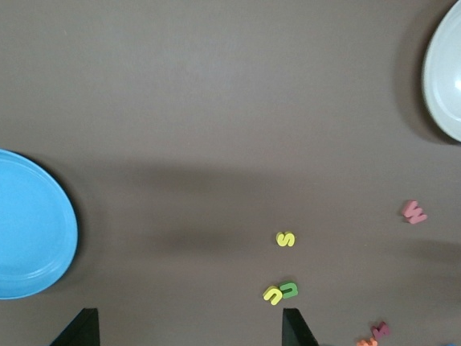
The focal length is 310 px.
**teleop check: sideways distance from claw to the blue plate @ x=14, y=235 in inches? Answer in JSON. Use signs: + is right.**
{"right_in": -9.7}

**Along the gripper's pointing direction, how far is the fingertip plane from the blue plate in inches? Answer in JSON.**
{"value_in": 9.4}

